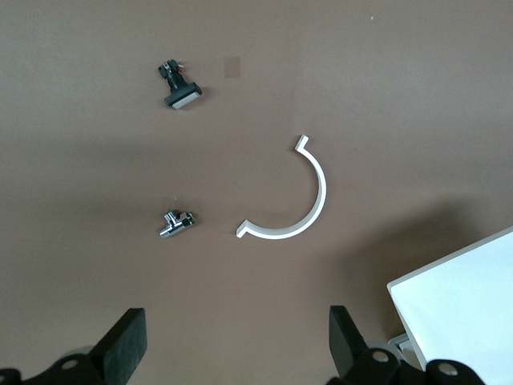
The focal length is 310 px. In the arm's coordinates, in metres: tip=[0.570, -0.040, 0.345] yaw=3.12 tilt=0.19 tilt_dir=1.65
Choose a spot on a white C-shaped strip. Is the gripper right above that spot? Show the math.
White C-shaped strip: pixel (250, 228)
Spot straight below the gripper: (248, 176)
Gap right in the image ~ 0.003 m
Gap up in the image ~ -0.083 m
Image right, in the arm's axes = (cos(yaw), sin(yaw)) = (cos(3.12), sin(3.12)) = (-1.000, 0.022)
Image up, in the arm's axes = (-sin(yaw), cos(yaw)) = (-0.022, -1.000)
Move = gap right * image right + gap up * image up = 0.003 * (-1.000, 0.022) + (-0.083) * (-0.022, -1.000) = (-0.001, 0.083) m
New position = tip + move = (0.570, -0.040) + (-0.001, 0.083) = (0.569, 0.043) m
Length of the move = sqrt((-0.001)**2 + 0.083**2) = 0.083 m
Lined up (within 0.02 m)? 0.083 >= 0.02, so no
